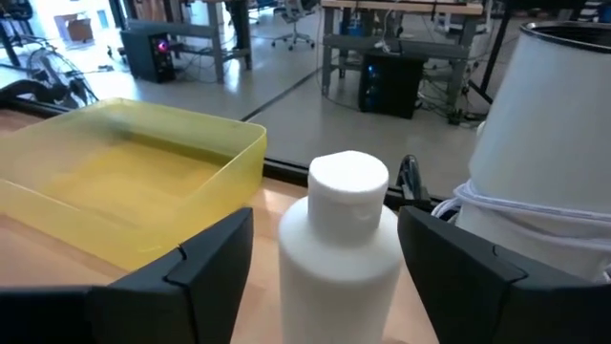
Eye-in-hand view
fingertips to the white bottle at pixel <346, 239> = 0.8 centimeters
